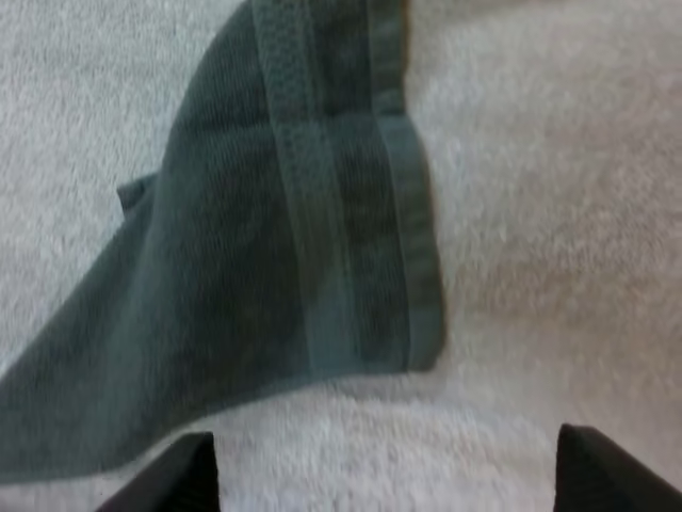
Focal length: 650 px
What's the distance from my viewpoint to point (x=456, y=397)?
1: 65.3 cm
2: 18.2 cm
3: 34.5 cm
3
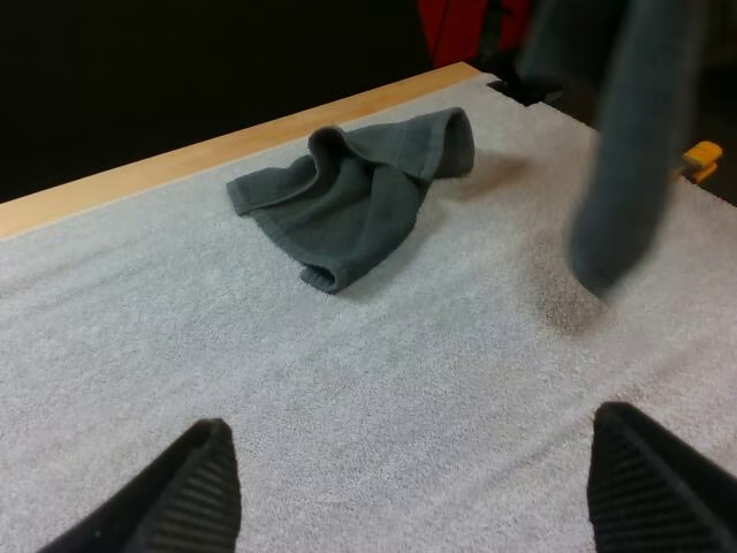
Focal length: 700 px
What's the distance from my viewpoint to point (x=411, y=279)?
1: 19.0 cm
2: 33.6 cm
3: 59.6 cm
3
